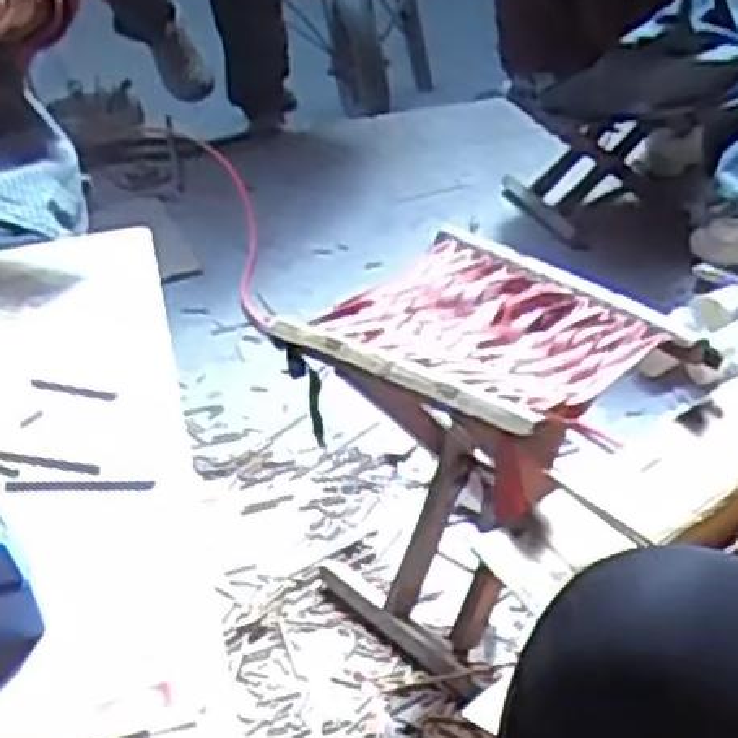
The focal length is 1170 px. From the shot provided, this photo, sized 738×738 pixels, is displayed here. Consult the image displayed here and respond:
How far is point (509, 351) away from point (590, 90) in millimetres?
834

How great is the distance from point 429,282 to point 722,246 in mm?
712

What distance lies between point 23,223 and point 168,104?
5.917ft

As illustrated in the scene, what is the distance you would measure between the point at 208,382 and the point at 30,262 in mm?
715

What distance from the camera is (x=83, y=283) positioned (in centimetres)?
85.8

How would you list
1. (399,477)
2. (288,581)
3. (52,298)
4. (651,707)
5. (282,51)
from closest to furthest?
(651,707) < (52,298) < (288,581) < (399,477) < (282,51)

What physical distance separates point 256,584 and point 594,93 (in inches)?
36.14

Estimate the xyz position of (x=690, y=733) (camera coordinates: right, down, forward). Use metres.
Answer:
(0.130, 0.148, 0.456)

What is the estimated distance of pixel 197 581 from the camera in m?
1.22

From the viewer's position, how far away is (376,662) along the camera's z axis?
1.09 metres

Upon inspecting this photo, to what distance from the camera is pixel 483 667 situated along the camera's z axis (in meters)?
1.05

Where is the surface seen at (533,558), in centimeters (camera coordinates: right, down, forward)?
(12.0, 13.8, 83.7)

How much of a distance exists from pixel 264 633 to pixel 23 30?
63.7cm

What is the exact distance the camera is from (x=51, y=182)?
1145mm

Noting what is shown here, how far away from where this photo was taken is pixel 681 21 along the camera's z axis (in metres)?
1.80

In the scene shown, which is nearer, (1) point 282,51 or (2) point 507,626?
(2) point 507,626

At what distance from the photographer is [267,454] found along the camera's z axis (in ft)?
4.63

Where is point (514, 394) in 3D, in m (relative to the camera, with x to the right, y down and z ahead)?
(0.116, 0.020, 0.924)

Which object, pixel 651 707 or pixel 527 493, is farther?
pixel 527 493

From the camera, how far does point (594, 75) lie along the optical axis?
1.69 meters

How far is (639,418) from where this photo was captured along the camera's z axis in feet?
4.57

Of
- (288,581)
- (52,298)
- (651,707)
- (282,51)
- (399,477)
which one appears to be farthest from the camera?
(282,51)

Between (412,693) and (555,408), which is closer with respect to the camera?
(555,408)
